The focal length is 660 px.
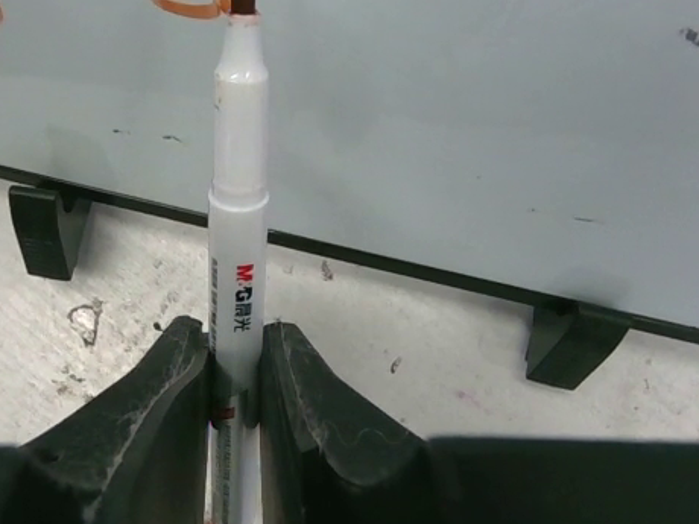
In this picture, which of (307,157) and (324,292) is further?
(324,292)

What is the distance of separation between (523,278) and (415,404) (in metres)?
0.051

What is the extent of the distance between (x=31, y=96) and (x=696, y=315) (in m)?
0.164

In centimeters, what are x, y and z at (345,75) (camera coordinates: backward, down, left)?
(-12.4, -3.5, 0.1)

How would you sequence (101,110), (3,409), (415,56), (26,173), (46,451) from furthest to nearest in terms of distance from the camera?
(3,409) > (26,173) > (101,110) > (415,56) > (46,451)

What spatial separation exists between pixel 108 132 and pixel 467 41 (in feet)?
0.277

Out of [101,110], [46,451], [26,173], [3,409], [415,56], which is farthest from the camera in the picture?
[3,409]

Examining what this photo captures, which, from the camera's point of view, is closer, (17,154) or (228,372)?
(228,372)

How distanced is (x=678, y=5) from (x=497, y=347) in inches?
4.37

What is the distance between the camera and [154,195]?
6.58 inches

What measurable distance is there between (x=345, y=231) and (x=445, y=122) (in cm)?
4.4

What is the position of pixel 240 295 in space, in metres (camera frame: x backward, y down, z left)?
(-0.113, 0.006, 0.019)

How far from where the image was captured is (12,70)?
0.450 feet

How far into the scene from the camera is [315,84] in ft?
0.417

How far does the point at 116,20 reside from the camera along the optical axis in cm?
12.2

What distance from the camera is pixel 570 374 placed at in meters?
0.178

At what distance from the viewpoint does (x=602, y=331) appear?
6.55 inches

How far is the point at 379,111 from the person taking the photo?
131 mm

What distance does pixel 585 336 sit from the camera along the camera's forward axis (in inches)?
6.60

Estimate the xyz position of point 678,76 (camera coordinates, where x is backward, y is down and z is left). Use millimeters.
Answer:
(-115, -30, -52)

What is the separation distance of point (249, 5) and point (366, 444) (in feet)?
0.202

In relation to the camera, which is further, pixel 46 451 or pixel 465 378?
pixel 465 378

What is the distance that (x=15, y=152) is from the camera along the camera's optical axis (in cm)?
16.2
